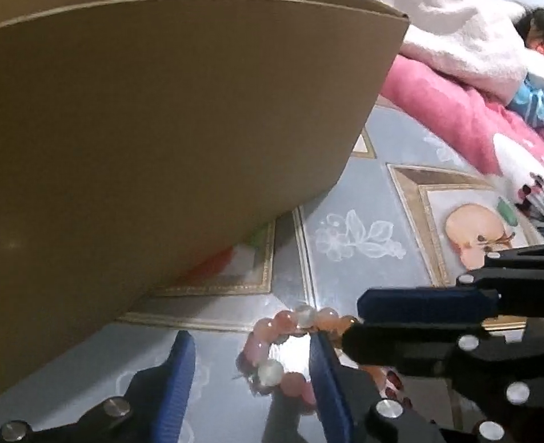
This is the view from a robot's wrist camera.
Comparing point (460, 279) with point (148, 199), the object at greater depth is point (460, 279).
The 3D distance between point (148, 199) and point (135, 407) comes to 52mm.
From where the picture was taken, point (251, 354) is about 122mm away.
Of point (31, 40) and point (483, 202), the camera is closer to point (31, 40).
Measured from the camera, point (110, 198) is 76mm away.
